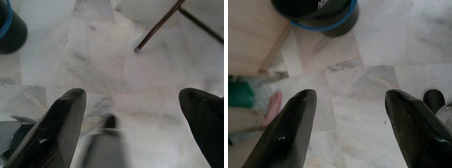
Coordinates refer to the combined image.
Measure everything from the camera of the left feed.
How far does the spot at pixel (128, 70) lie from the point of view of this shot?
Depth: 71.3 cm.
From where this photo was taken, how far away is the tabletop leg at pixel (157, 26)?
The depth is 63.2 cm.
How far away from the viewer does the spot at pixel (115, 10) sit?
It's roughly 76.1 cm from the lens.
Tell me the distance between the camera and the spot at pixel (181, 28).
Close to 72.9 cm.
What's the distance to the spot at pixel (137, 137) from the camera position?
Depth: 65.4 cm.
